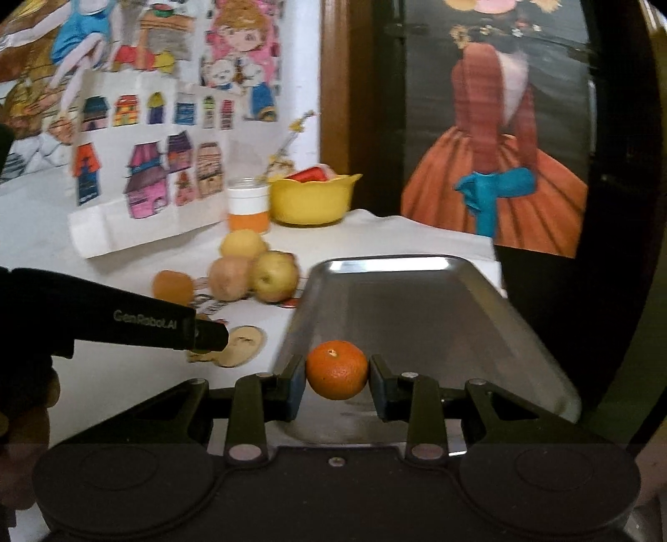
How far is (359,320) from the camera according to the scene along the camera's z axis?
0.29m

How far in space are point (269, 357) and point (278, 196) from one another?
42.6 cm

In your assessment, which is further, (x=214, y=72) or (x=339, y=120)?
(x=339, y=120)

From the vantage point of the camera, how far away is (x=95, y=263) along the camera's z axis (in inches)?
13.12

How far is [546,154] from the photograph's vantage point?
709mm

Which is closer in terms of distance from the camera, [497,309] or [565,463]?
[565,463]

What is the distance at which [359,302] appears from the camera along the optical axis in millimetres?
325

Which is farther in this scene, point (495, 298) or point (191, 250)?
point (191, 250)

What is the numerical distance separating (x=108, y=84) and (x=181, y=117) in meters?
0.15

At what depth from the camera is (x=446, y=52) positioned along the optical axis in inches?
27.15

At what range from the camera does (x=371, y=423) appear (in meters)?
0.18

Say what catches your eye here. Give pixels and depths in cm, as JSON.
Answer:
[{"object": "metal tray", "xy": [417, 309], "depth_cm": 30.6}, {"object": "orange tangerine", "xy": [338, 369], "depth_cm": 13.0}]

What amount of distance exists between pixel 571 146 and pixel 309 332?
95.4 centimetres

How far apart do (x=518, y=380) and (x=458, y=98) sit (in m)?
0.86

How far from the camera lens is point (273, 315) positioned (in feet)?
0.99

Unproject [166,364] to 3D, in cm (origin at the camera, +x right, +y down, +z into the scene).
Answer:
(-13.7, 6.2, 21.9)

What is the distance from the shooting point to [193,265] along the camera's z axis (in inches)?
16.88

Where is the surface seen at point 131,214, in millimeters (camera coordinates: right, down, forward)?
(-297, -106, 372)
